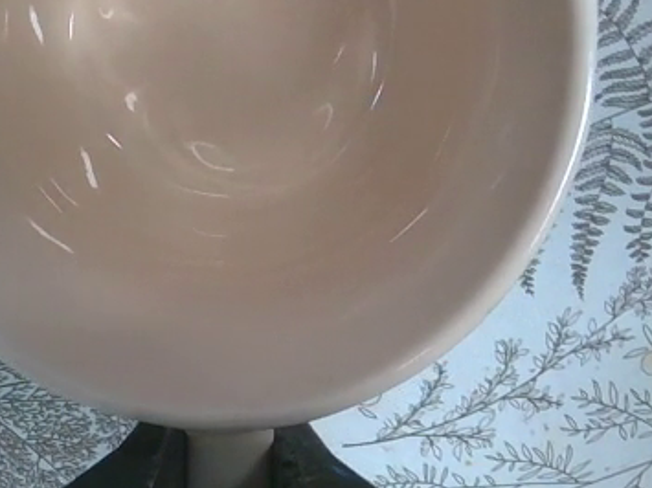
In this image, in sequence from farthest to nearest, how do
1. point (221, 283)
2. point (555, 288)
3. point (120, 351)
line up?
point (555, 288) > point (221, 283) > point (120, 351)

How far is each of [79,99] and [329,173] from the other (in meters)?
0.046

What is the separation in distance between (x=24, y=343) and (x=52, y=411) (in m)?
0.140

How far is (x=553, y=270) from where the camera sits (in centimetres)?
24.4

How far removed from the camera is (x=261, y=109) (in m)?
0.139

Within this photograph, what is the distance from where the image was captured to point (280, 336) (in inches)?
4.14

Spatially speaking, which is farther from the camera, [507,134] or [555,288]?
[555,288]

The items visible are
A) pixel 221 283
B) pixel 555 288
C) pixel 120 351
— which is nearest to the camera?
pixel 120 351

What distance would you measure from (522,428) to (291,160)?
0.519 feet

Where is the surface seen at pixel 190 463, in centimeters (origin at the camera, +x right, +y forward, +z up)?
(-2.2, 11.1, -3.5)

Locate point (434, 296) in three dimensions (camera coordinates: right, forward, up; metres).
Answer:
(0.014, 0.100, -0.007)

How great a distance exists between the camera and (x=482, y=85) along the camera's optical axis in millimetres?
108

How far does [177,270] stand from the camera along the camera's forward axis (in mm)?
115

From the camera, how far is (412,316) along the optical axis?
0.100m

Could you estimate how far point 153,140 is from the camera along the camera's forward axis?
13.3cm

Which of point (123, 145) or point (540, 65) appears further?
point (123, 145)

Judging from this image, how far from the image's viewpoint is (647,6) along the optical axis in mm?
232

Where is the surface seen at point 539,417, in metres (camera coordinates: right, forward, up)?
(0.073, 0.254, -0.060)

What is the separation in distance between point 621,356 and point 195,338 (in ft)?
0.646

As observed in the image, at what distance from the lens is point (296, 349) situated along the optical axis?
0.102 m

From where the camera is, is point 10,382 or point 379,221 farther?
point 10,382

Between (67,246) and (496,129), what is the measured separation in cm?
6.4

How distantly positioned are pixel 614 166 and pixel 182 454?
0.598 ft
